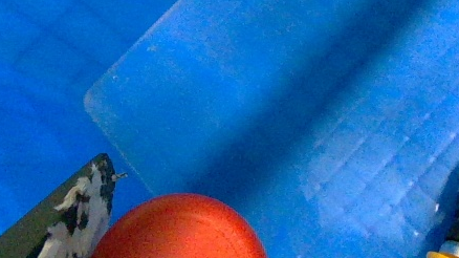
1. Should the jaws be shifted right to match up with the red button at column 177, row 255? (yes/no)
No.
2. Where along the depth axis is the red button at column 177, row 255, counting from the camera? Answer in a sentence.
The camera's distance to the red button at column 177, row 255 comes out to 3.1 inches.
